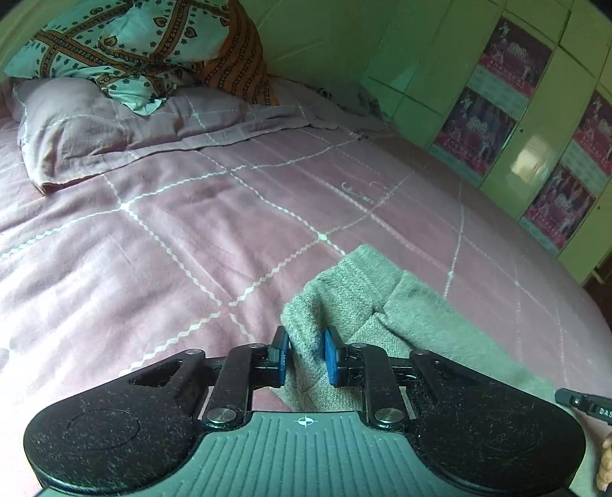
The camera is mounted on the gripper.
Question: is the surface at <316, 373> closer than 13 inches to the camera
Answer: Yes

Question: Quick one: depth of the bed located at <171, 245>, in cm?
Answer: 21.2 centimetres

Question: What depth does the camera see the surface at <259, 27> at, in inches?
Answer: 26.3 inches

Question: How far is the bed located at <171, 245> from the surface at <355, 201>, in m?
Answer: 0.281 metres

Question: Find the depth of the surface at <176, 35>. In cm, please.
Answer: 32.3 centimetres

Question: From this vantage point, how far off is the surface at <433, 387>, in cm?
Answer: 7.1 centimetres

